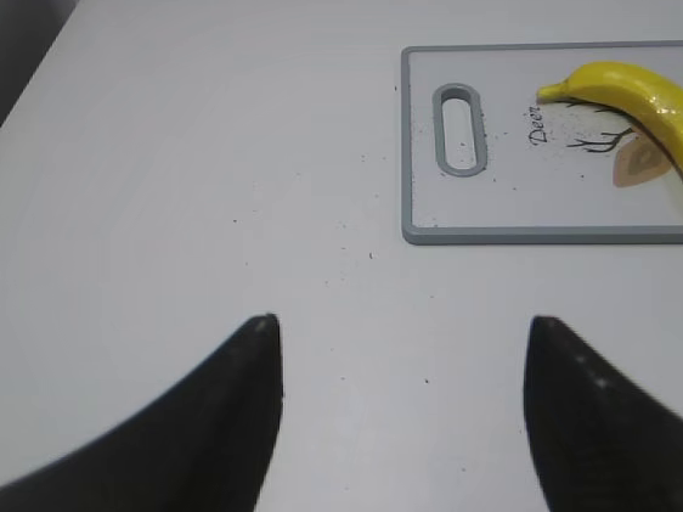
Along the tool's pointing axis, how far past the tip is the board at [487, 203]? Answer: Still 0.305 meters.
distance left right from fingers to the board at [487, 203]? Answer: About 0.065 meters to the right.
